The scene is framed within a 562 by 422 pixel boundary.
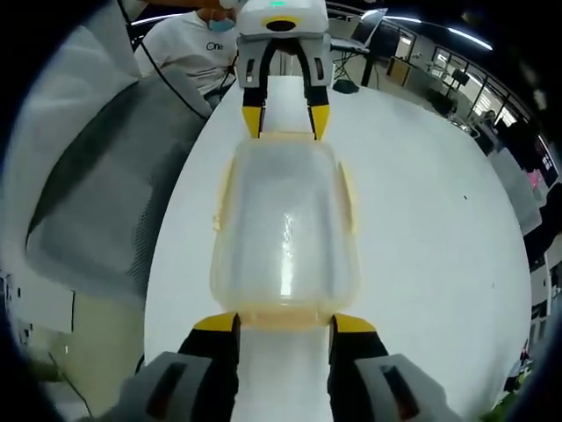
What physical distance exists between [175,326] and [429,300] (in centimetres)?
32.2

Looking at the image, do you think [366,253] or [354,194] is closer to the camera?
[366,253]

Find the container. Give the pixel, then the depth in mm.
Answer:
[283, 220], 208 mm

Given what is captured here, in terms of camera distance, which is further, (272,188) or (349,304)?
(272,188)

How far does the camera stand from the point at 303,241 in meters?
0.195

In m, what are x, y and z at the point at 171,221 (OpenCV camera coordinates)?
(-0.151, -0.003, 0.221)

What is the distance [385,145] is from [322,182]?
20.5cm

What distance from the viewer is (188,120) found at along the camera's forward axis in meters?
0.312

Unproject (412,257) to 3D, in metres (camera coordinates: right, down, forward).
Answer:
(0.178, 0.046, 0.205)

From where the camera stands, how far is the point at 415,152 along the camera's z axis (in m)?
0.316

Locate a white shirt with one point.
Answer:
(198,53)

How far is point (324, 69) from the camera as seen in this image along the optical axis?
136 mm

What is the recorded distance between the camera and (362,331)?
7.8 centimetres

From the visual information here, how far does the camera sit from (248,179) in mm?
235

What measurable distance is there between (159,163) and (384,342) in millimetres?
423

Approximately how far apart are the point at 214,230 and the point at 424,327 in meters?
0.302

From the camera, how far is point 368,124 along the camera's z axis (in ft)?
1.138

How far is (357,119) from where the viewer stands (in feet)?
1.162

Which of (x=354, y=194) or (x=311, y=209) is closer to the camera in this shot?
(x=311, y=209)
